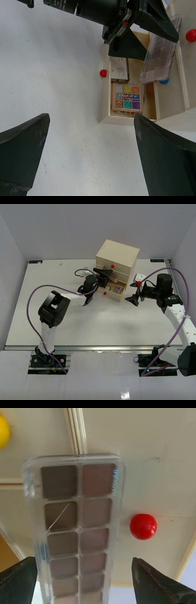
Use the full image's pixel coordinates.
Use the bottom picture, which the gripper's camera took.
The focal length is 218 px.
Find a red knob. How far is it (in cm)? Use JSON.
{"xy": [143, 526], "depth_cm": 15.2}
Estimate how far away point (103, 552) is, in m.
0.157
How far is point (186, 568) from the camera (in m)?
0.632
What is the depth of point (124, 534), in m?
0.174
